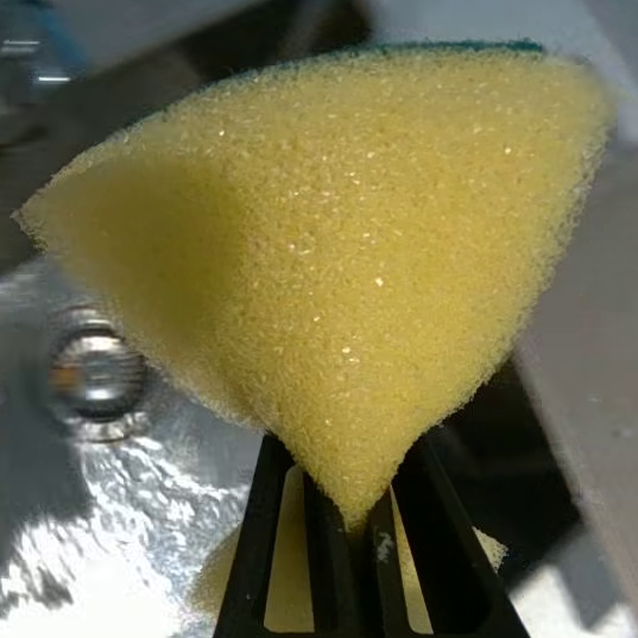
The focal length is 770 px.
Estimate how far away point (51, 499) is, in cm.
58.5
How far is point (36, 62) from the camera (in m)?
0.37
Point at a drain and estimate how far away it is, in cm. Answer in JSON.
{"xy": [99, 371], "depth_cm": 61.9}
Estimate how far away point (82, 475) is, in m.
0.60
